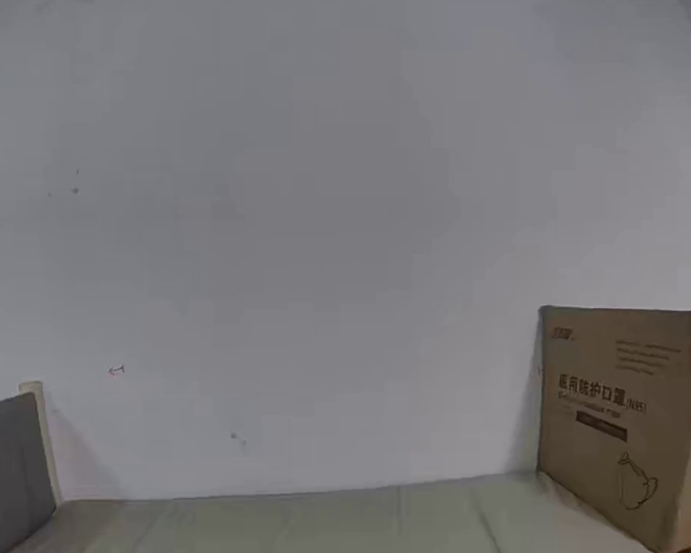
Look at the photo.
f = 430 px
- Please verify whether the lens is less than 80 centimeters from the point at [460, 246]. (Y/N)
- N.
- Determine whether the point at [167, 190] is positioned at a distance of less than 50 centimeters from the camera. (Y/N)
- N.
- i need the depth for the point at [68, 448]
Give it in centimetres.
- 97.2 centimeters.
